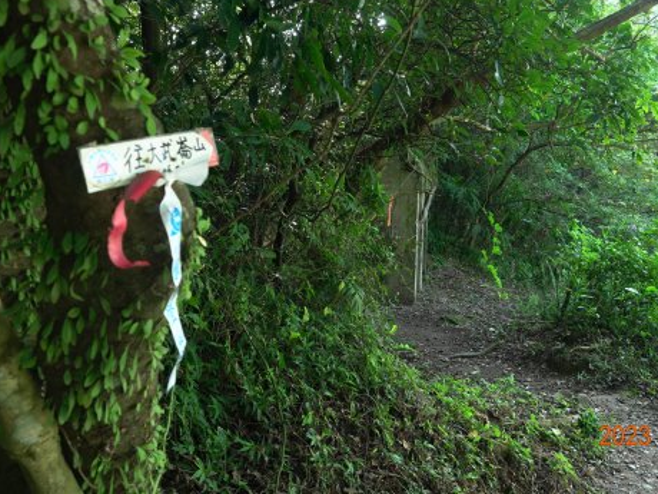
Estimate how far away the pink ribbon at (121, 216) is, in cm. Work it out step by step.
Endpoints: (140, 173), (126, 269)
Actual size ≈ 19.8 cm
Size in the image = √((140 - 126)² + (269 - 173)²) = 97 px
Focal length ≈ 670 px
Distance from the camera = focal length · actual size / size in the image = 670 · 19.8 / 97 = 136.8 cm
